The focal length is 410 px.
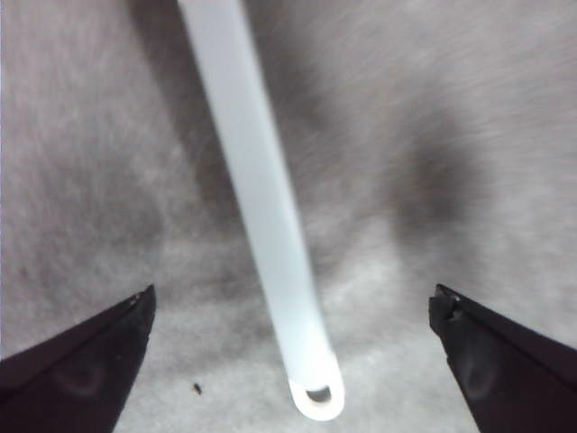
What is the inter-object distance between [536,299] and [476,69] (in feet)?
0.310

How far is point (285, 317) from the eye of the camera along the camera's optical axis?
15.1 centimetres

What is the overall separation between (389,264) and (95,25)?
14.6cm

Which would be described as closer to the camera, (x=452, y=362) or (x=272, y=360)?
(x=452, y=362)

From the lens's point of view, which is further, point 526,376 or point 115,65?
point 115,65

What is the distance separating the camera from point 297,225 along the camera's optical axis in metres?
0.153

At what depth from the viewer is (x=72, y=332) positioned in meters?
0.099

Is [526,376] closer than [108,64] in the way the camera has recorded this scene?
Yes

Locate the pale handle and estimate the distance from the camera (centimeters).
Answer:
(261, 216), 14.7 centimeters

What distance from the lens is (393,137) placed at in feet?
0.524

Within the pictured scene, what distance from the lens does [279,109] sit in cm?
15.7

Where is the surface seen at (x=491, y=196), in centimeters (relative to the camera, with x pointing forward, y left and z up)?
(16.3, -7.8, 0.8)

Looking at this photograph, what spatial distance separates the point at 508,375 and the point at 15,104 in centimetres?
18.4

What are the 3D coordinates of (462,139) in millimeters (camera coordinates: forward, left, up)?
(162, -66, 31)

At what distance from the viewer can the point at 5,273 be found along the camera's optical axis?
0.153m

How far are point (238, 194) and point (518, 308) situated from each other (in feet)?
0.393

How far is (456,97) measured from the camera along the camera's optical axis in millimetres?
162

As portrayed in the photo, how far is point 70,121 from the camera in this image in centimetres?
15.6
